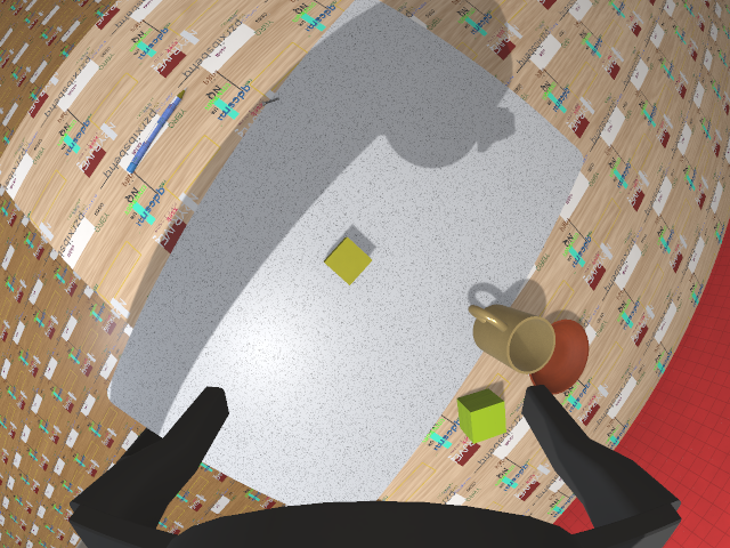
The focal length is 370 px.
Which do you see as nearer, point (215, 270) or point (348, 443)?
point (215, 270)

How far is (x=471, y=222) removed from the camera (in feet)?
1.474

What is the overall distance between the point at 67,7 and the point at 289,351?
1727mm

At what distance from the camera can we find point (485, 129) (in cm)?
44.4

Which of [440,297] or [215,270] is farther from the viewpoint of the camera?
[440,297]

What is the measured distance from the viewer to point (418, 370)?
1.488 feet

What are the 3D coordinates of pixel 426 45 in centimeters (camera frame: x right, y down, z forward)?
(8.1, -30.3, 42.5)

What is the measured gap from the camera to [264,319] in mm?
423

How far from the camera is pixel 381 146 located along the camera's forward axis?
0.427m

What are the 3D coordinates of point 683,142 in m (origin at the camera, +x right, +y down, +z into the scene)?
(0.620, -0.256, 0.504)

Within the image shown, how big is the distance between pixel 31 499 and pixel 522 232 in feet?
7.163

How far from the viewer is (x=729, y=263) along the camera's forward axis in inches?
19.60

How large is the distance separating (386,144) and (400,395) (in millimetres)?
311

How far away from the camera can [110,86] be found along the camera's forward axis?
1.218 ft

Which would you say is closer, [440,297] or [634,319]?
[440,297]

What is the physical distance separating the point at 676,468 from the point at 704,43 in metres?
0.944

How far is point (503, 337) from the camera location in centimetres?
38.1
